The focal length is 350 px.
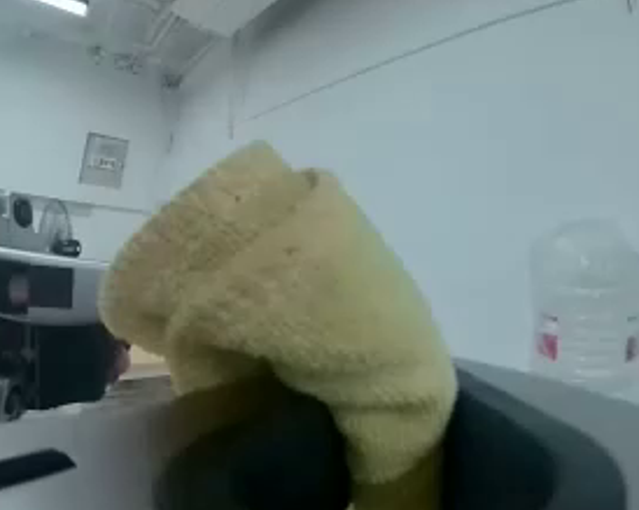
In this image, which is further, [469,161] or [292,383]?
[469,161]

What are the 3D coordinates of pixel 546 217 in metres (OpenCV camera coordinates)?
(0.638, -0.089, 0.865)

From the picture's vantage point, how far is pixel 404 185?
1283 mm

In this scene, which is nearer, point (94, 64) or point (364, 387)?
point (364, 387)

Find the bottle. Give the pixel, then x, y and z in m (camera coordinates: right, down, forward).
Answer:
(591,313), at (0.531, 0.140, 0.584)

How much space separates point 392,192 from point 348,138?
1.267ft

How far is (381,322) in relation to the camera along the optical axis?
0.252 feet

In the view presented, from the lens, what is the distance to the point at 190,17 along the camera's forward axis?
6.986 feet

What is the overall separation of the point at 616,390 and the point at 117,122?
4.443 metres

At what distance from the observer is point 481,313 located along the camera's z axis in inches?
40.80

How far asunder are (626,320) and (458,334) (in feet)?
1.890

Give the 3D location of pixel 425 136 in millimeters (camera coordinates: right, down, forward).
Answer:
(382, -433, 1202)

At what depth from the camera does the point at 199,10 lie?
2.046m

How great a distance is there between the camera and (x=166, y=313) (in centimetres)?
8.4

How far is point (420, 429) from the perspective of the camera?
0.084 metres

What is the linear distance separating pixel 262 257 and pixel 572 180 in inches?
40.41

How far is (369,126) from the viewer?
56.49 inches

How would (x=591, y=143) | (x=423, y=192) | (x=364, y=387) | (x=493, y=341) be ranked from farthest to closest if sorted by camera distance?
(x=423, y=192), (x=493, y=341), (x=591, y=143), (x=364, y=387)

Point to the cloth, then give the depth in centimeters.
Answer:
(292,322), 7.5 centimeters
